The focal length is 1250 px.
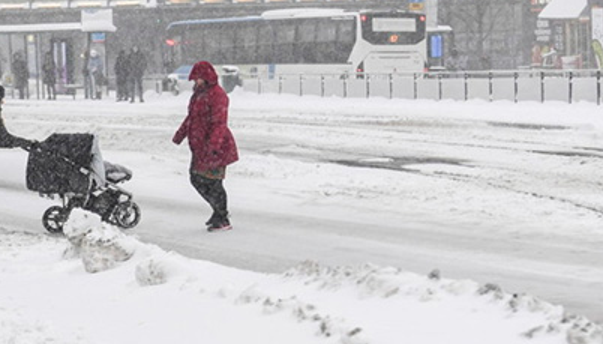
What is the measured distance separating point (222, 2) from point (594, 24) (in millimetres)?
20250

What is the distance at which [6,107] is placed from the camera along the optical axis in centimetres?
3842

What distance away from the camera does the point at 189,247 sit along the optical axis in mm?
11399

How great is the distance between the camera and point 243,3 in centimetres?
6403

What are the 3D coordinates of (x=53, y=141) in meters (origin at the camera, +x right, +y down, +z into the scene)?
(-2.38, -0.29, 12.08)

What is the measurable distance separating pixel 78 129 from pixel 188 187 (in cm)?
1157

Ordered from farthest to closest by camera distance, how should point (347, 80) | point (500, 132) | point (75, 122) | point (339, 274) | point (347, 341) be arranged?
point (347, 80)
point (75, 122)
point (500, 132)
point (339, 274)
point (347, 341)

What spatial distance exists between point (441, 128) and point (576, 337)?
1927 centimetres

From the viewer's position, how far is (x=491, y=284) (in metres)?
7.80

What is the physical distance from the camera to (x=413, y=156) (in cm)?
1937

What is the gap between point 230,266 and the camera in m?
10.2

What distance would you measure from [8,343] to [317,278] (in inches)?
83.3

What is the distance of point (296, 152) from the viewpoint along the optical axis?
20.9 m

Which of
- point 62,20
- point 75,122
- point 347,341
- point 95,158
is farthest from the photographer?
point 62,20

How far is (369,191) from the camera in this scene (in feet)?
49.3

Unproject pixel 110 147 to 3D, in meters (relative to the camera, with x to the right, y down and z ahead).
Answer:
(-3.42, -0.43, 22.49)

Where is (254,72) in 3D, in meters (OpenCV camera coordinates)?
(-1.82, -3.81, 48.11)

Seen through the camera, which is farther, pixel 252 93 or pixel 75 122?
pixel 252 93

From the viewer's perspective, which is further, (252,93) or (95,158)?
(252,93)

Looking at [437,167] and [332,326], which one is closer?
[332,326]

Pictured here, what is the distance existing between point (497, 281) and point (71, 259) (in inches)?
142

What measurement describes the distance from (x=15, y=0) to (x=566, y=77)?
3833 cm

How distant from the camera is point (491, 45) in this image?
229 feet
